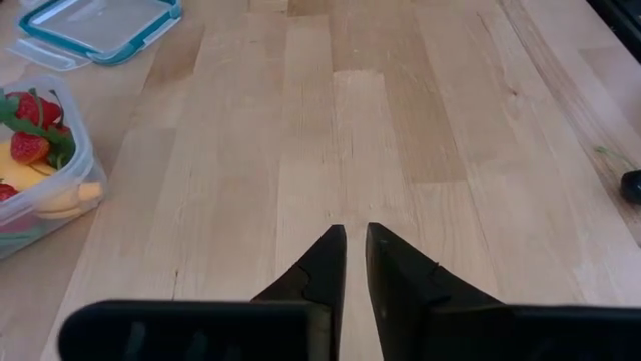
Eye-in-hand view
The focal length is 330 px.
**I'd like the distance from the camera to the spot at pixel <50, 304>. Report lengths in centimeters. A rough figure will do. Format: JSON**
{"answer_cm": 21}

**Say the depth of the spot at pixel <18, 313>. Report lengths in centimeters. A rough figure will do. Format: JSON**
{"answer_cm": 21}

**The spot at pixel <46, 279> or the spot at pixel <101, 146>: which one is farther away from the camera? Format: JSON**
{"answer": "spot at pixel <101, 146>"}

